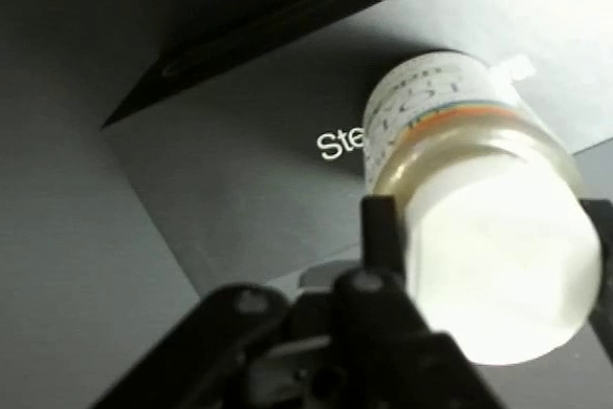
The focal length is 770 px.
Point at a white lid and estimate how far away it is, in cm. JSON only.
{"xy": [500, 233], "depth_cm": 14.9}
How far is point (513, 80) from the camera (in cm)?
25.1
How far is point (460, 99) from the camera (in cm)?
19.7
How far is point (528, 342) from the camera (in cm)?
15.2
